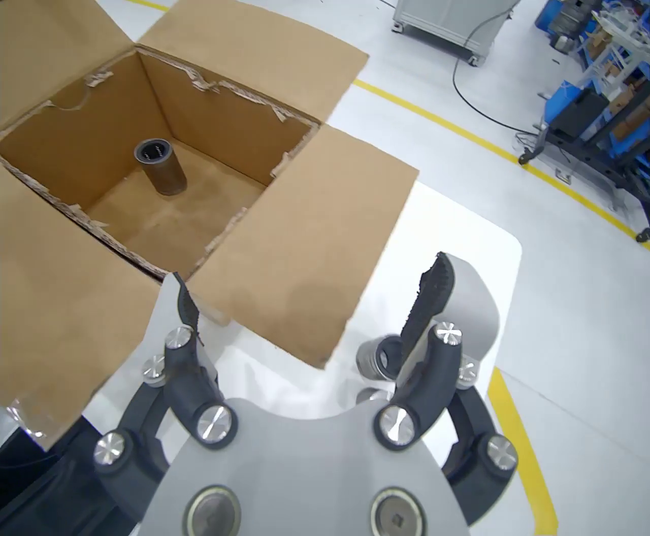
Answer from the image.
closer one (pixel column 393, row 19, pixel column 173, row 422) - Pixel column 173, row 422
closer one (pixel column 433, row 341, pixel column 506, row 434) - Pixel column 433, row 341
closer one (pixel column 130, row 174, pixel column 547, row 392) - Pixel column 130, row 174
